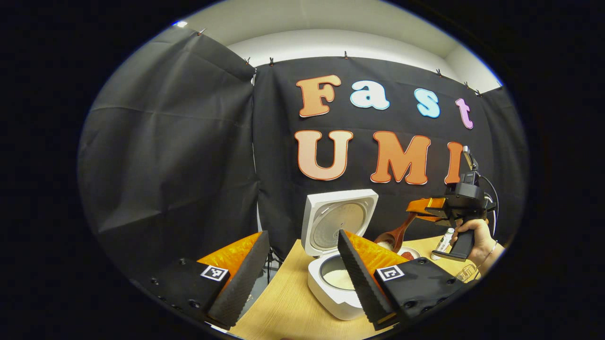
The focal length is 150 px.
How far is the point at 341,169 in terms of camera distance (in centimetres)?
78.6

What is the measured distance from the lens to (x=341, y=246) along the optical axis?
13.4cm

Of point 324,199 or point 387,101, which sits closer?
point 324,199

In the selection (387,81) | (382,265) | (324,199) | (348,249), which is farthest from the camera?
(387,81)

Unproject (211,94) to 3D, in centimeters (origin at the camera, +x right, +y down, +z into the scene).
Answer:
(-46.7, -43.7, 56.3)

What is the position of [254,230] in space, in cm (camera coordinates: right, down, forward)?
(-32.5, 45.0, 89.9)

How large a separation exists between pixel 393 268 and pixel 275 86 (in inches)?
44.50

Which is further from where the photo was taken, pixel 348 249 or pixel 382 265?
pixel 348 249

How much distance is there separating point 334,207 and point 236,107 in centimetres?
81.5

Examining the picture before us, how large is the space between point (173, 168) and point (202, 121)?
279 millimetres

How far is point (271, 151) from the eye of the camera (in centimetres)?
90.2

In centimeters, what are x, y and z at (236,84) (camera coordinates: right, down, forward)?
(-42.5, -61.5, 73.4)

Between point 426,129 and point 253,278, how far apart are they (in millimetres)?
990

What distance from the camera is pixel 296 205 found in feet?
2.99

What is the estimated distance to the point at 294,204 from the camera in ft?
3.02

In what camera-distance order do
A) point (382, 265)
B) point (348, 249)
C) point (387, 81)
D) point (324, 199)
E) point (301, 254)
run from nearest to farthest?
point (382, 265), point (348, 249), point (324, 199), point (301, 254), point (387, 81)

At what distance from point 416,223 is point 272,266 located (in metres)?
1.18

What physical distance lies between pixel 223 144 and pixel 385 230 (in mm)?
1039

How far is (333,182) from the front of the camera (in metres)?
0.81

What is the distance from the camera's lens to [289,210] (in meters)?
0.95

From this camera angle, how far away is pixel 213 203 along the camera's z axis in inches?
23.65

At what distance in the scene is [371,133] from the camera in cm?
73.0
